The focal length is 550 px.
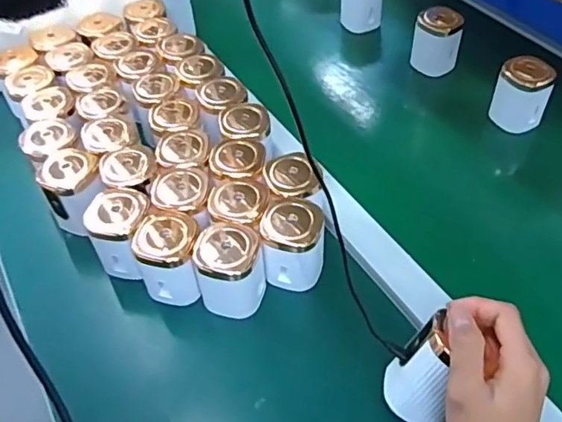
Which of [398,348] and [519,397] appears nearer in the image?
[519,397]

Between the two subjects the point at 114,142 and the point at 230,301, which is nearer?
the point at 230,301

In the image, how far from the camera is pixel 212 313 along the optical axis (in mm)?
511

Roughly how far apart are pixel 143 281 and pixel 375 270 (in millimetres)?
218

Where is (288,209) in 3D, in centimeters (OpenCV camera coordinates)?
(0.7, -0.1, 49.5)

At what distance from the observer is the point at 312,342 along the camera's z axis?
49.9cm

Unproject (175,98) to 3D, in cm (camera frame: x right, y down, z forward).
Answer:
(-11.9, -12.8, 62.3)

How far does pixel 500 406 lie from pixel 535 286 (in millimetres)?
546

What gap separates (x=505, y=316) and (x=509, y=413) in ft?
0.213

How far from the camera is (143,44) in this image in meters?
0.689

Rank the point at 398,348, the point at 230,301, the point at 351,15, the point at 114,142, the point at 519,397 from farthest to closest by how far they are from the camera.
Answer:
1. the point at 351,15
2. the point at 114,142
3. the point at 230,301
4. the point at 398,348
5. the point at 519,397

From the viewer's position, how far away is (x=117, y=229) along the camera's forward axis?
51.2 centimetres

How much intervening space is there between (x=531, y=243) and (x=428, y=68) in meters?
0.334

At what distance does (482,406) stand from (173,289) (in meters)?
0.280

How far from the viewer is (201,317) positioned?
51.3 cm

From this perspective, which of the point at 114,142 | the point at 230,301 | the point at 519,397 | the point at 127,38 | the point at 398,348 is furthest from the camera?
the point at 127,38

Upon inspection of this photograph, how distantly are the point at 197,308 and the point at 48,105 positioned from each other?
306 mm

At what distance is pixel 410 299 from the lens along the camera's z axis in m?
0.507

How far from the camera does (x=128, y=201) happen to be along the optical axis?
1.710 feet

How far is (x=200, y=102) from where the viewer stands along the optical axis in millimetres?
605

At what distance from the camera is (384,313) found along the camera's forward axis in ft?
1.665

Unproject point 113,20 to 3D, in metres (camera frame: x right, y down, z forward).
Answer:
(-0.220, -0.251, 0.721)
